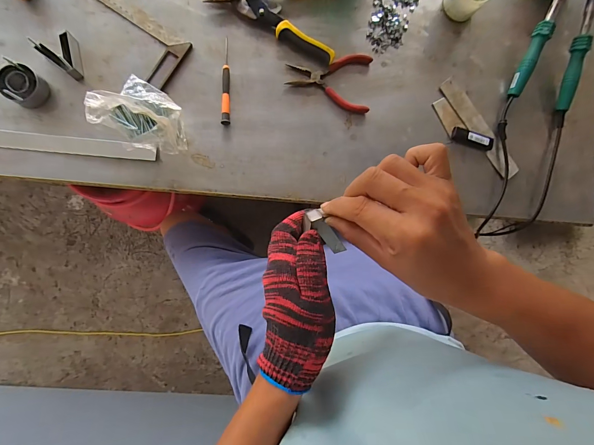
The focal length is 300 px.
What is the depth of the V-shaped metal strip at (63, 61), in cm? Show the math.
Edge pixels: (28, 37), (84, 79)
Real span across the line of sight ≈ 10.4 cm
Apparent span = sqrt((84 - 28)^2 + (79 - 37)^2) = 70 px
Depth = focal length * real span / apparent span = 300 * 10.4 / 70 = 44.6 cm
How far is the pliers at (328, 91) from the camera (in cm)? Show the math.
Edge pixels: (286, 63), (370, 63)
Real span across the line of sight ≈ 14.5 cm
Apparent span = 370 - 286 = 84 px
Depth = focal length * real span / apparent span = 300 * 14.5 / 84 = 51.8 cm
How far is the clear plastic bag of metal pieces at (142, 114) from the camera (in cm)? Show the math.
Edge pixels: (86, 92), (187, 146)
Real span across the line of sight ≈ 17.2 cm
Apparent span = sqrt((187 - 86)^2 + (146 - 92)^2) = 115 px
Depth = focal length * real span / apparent span = 300 * 17.2 / 115 = 44.9 cm
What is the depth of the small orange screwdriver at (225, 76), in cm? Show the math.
Edge pixels: (226, 37), (226, 126)
Real span across the line of sight ≈ 14.6 cm
Apparent span = 126 - 37 = 89 px
Depth = focal length * real span / apparent span = 300 * 14.6 / 89 = 49.2 cm
